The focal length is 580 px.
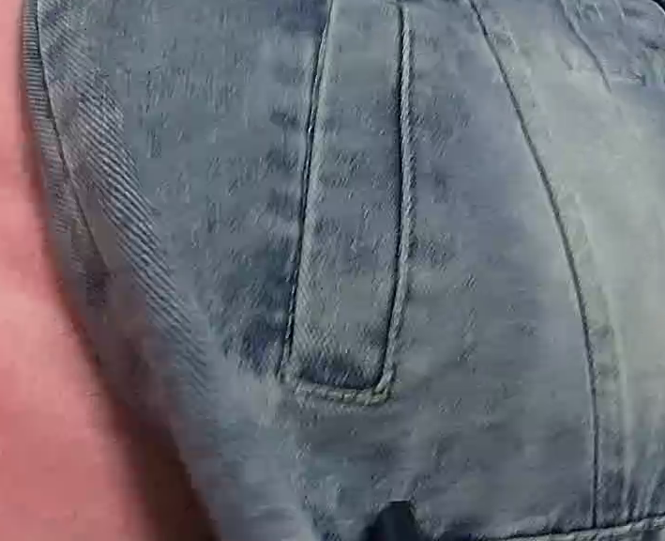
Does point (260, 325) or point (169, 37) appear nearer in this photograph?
point (260, 325)

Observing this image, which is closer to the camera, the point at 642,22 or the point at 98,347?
the point at 98,347

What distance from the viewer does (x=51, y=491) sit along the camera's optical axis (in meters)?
0.099

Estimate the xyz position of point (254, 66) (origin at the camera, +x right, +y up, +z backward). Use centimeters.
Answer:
(-2.1, 5.8, -15.5)

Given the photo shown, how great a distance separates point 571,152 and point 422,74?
6.0cm

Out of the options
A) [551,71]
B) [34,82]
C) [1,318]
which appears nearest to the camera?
[1,318]

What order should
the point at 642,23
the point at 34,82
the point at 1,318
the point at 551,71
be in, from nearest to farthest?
the point at 1,318 → the point at 34,82 → the point at 551,71 → the point at 642,23

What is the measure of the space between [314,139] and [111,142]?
0.052 meters

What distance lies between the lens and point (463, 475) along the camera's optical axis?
0.411 feet

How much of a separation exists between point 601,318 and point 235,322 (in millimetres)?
109

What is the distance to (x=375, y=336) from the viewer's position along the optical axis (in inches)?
5.14

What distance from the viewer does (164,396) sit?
0.105 metres

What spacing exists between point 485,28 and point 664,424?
0.513 ft

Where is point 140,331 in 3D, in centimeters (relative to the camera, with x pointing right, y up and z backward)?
(-3.8, -1.1, -10.9)

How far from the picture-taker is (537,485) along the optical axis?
0.132m

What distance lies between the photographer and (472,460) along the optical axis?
0.127 meters

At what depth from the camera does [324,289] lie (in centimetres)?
13.1

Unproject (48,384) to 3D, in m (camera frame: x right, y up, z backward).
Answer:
(-0.058, -0.022, -0.107)

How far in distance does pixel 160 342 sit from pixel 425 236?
0.073m

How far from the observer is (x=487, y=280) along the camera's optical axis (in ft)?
0.488

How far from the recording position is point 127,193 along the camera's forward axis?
0.401 feet

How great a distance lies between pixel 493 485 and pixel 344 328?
52 mm

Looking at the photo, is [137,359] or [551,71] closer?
[137,359]
